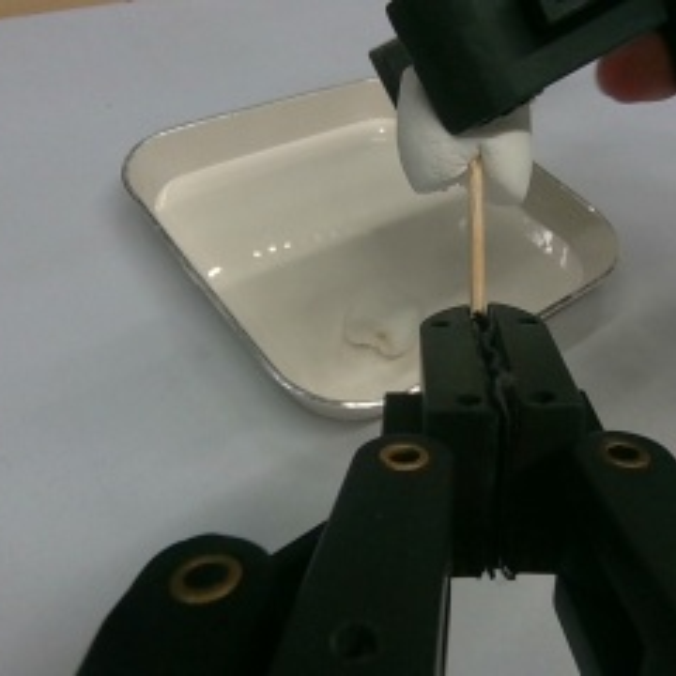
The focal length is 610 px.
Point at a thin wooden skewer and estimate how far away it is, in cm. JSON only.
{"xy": [474, 161], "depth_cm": 13.1}
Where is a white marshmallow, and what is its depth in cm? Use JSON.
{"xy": [437, 153], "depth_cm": 12.8}
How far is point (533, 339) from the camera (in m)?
0.10
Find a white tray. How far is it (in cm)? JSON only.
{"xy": [294, 218], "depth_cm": 24.4}
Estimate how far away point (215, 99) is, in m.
0.29
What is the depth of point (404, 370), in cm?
20.4
